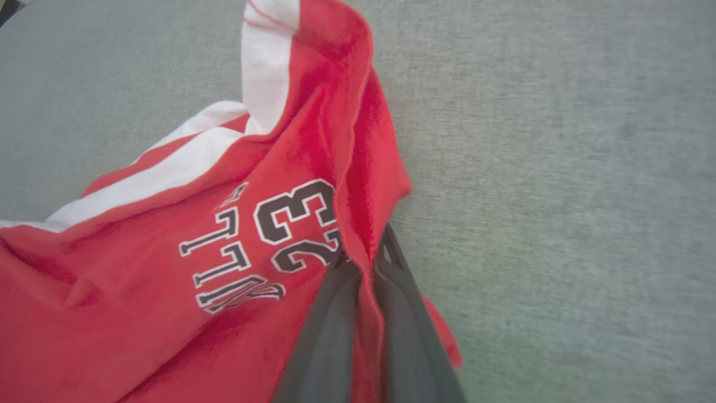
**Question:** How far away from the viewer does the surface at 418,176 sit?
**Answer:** Seen from the camera, the surface at 418,176 lies at a depth of 12.4 cm.

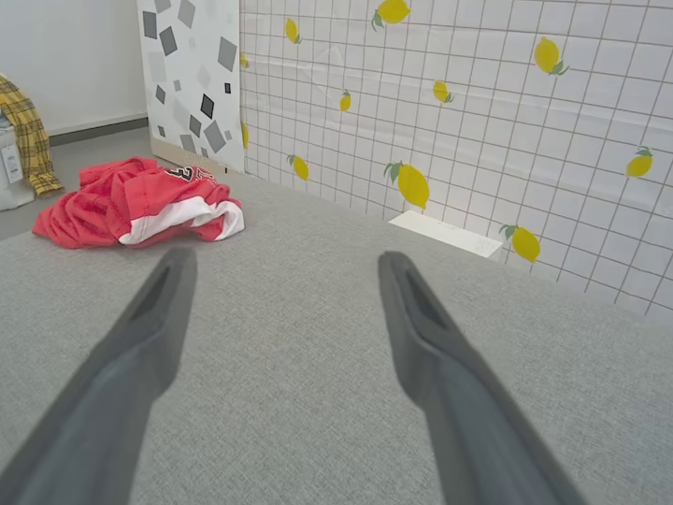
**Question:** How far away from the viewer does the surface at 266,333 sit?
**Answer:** Seen from the camera, the surface at 266,333 lies at a depth of 34.9 cm.

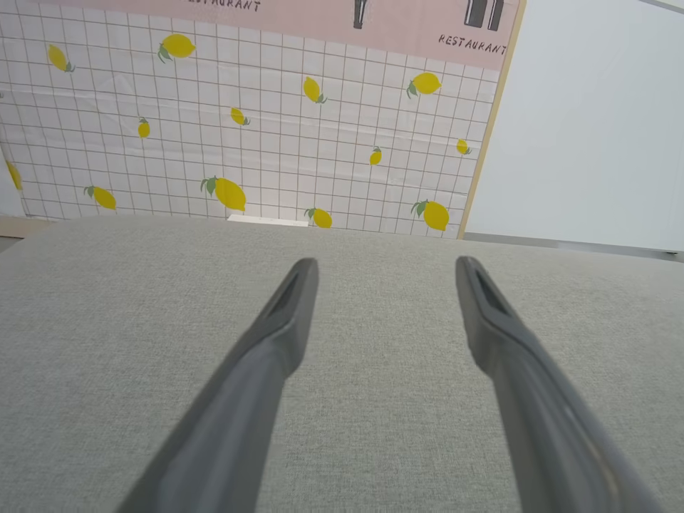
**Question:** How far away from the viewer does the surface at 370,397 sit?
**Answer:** Seen from the camera, the surface at 370,397 lies at a depth of 25.2 cm.

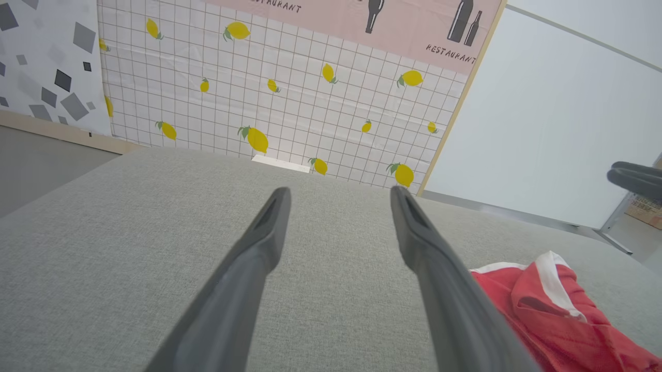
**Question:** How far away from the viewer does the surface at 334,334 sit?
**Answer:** Seen from the camera, the surface at 334,334 lies at a depth of 21.4 cm.

